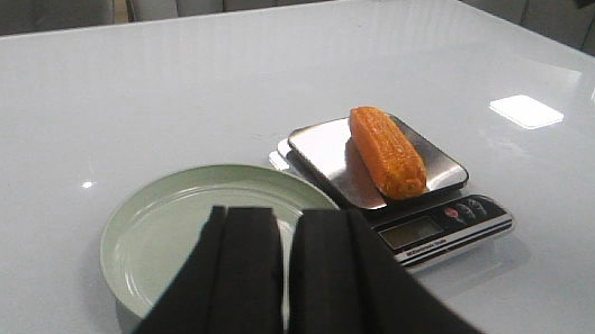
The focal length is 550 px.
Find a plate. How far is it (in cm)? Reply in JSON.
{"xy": [150, 235], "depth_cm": 45.8}
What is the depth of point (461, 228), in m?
0.479
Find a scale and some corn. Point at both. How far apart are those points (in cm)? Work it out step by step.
Scale: at (427, 227), depth ≈ 47.7 cm
Corn: at (393, 160), depth ≈ 46.9 cm
Offset in the image plane ≈ 6.6 cm
Depth offset = 47.7 - 46.9 = 0.8 cm
Total distance = sqrt(offset in the image plane^2 + depth offset^2) = sqrt(6.6^2 + 0.8^2) = 6.6 cm
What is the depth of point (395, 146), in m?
0.486
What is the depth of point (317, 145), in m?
0.549
